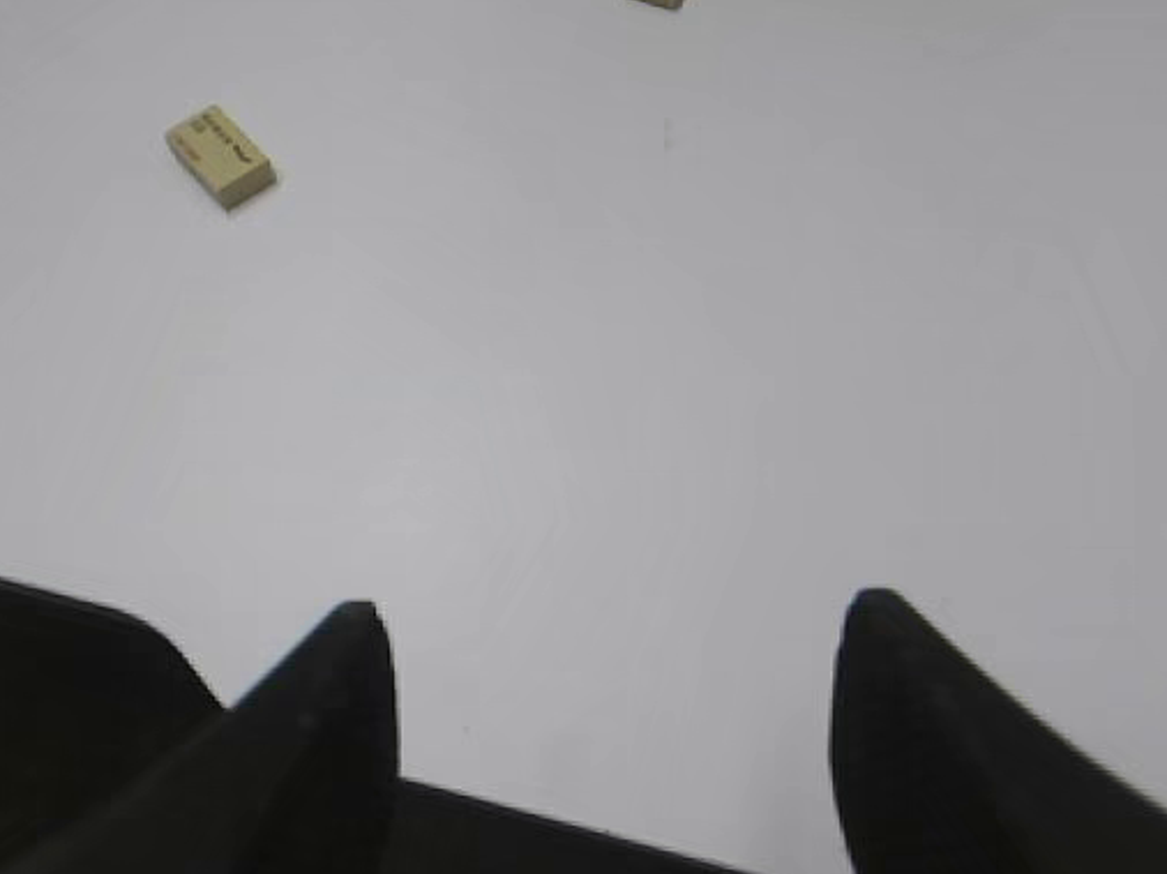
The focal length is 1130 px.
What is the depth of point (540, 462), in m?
0.346
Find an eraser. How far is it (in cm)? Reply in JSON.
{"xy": [208, 141], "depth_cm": 38.0}
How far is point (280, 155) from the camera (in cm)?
39.2
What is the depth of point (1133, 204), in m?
0.395
